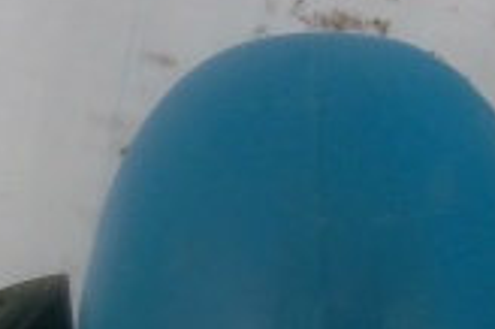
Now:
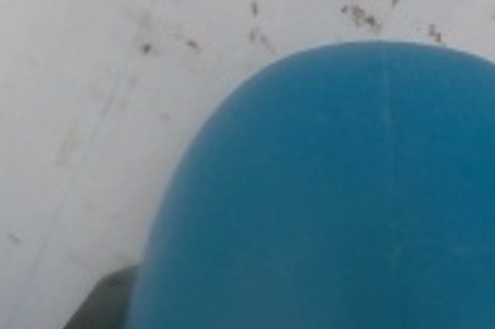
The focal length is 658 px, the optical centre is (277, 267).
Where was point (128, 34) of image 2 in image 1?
[100, 141]
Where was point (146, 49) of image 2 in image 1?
[123, 152]
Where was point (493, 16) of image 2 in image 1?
out of view
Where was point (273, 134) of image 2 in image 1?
moved
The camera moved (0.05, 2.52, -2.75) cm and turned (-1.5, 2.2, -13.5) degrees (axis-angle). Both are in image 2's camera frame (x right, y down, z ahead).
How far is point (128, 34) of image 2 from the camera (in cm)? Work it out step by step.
Match in image 1: (100, 141)
Lens distortion: small
Without the rotation = (100, 141) rotated by (1.5, -2.2, 13.5) degrees = (109, 80)
Disparity in y = 80 - 34 = 46 px
Pixels from centre = 80 - 267 = -187 px
Depth = (focal length × move down - pixels from centre × move ahead) / disparity = (658 × 2.52 - (-187) × (-2.75)) / 46 = (1658.16 - 514.25) / 46 = 1143.91 / 46 = 24.9 cm
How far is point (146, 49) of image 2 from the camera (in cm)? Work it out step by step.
Match in image 1: (123, 152)
Lens distortion: small
Without the rotation = (123, 152) rotated by (1.5, -2.2, 13.5) degrees = (129, 97)
Disparity in y = 97 - 49 = 48 px
Pixels from centre = 97 - 267 = -170 px
Depth = (focal length × move down - pixels from centre × move ahead) / disparity = (658 × 2.52 - (-170) × (-2.75)) / 48 = (1658.16 - 467.5) / 48 = 1190.66 / 48 = 24.8 cm
